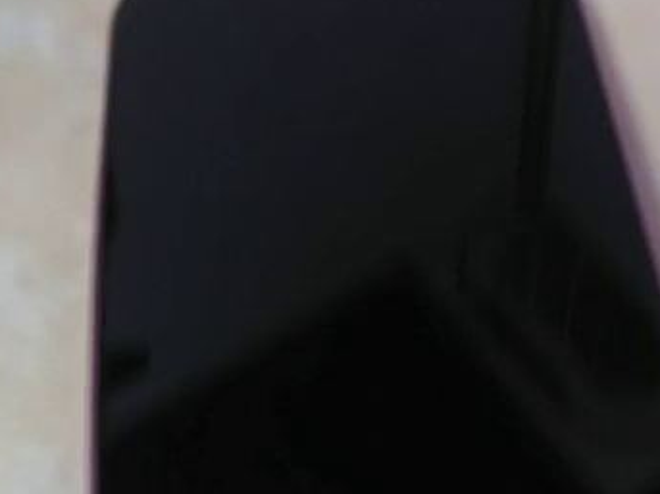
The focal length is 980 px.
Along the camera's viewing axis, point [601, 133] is 13.4 cm out.
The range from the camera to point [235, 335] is 12.3 cm.
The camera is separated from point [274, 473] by 11.3 cm.
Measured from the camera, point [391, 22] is 14.4 cm away.
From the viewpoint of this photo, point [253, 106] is 13.9 cm away.
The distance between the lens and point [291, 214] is 13.0 cm.
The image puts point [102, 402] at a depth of 11.8 cm.
